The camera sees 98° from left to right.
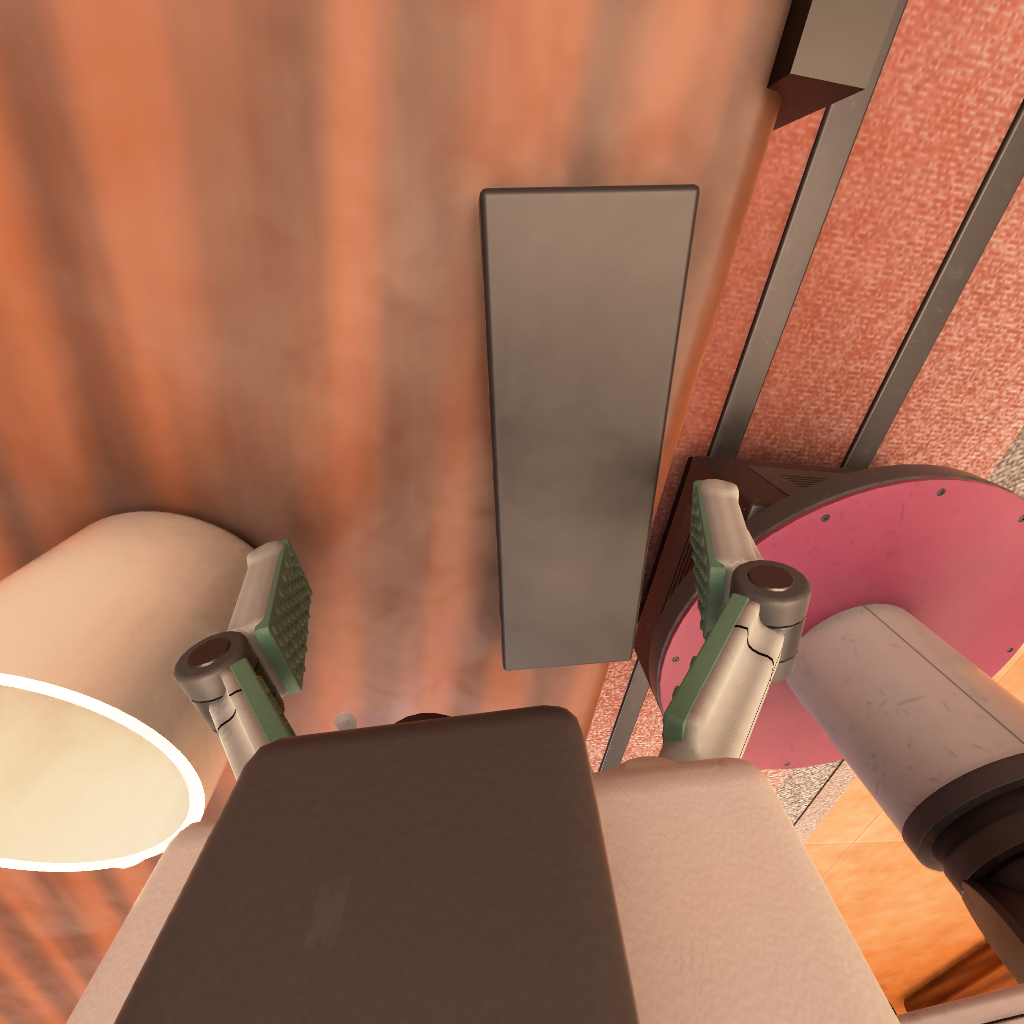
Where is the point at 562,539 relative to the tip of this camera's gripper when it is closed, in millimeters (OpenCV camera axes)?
(26, 1, 12)

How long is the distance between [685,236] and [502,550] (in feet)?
0.377

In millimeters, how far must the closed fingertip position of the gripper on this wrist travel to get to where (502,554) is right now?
15

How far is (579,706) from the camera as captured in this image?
0.246m

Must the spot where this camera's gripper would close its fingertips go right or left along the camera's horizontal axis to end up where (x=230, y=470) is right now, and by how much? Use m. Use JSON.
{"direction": "left", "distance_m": 0.098}

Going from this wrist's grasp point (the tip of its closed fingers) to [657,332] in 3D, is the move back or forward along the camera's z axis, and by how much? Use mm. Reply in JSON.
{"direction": "back", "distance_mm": 21}

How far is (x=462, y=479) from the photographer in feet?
0.572

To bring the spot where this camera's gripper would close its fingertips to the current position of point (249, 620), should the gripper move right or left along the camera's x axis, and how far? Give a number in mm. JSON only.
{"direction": "left", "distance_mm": 61}

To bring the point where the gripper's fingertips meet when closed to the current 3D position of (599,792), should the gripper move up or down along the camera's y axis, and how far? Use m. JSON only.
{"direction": "down", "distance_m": 0.024}

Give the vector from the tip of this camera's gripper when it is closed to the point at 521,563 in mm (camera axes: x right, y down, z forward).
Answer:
(10, 11, 16)

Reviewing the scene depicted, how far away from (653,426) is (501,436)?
0.052 meters

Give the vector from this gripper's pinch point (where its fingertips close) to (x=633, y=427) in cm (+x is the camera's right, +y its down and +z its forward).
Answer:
(4.8, -3.8, -0.7)

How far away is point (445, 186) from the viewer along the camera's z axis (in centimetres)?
12.9

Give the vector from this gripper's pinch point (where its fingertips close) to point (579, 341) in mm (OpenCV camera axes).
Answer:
(27, -62, -22)

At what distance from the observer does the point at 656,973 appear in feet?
0.130

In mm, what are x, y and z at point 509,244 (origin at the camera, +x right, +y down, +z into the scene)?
(-1, -73, 122)

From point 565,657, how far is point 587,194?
0.171 meters

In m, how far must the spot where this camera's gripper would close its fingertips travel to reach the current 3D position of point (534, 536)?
0.018

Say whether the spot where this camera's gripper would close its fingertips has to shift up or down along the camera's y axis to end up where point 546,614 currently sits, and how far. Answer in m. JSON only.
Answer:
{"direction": "down", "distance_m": 0.034}

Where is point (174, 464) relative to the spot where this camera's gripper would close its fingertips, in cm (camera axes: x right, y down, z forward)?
(-11.6, -2.7, 0.4)
